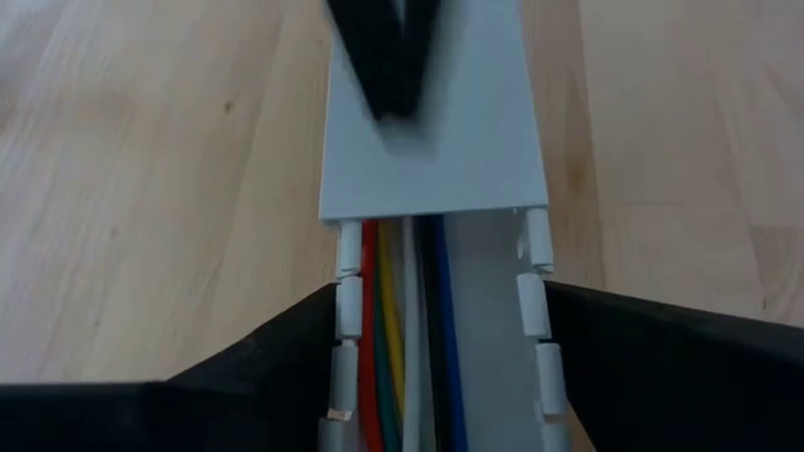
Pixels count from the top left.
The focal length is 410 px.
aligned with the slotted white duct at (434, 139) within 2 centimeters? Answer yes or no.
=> No
